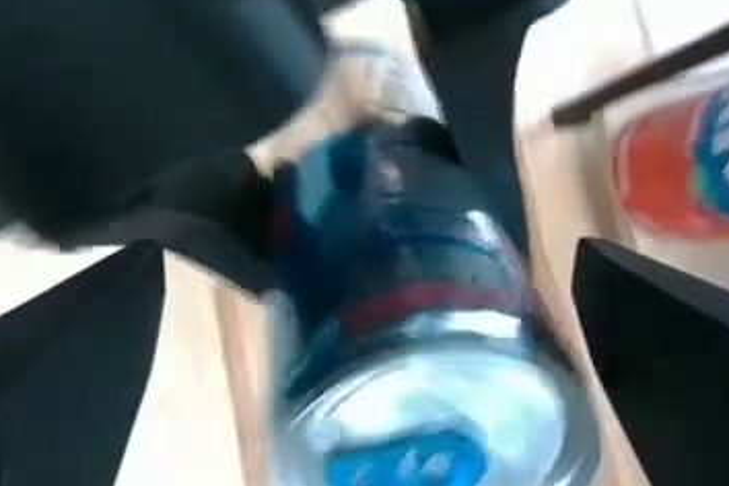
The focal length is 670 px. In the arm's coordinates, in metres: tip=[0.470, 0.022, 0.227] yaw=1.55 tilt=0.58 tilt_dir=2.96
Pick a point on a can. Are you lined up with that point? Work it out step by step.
Can: at (417, 351)
Spot straight below the gripper: (381, 272)
Gap right in the image: about 0.003 m
Gap up in the image: about -0.012 m
Image right, in the arm's axes = (cos(yaw), sin(yaw)) = (cos(1.55), sin(1.55)) = (0.021, 1.000)
Image up, in the arm's axes = (-sin(yaw), cos(yaw)) = (-1.000, 0.021)
Move = gap right * image right + gap up * image up = 0.003 * (0.021, 1.000) + (-0.012) * (-1.000, 0.021) = (0.012, 0.003) m
New position = tip + move = (0.470, 0.022) + (0.012, 0.003) = (0.482, 0.025) m
Distance to move = sqrt(0.012^2 + 0.003^2) = 0.012 m
Lined up (within 0.02 m)? 0.012 < 0.02, so yes
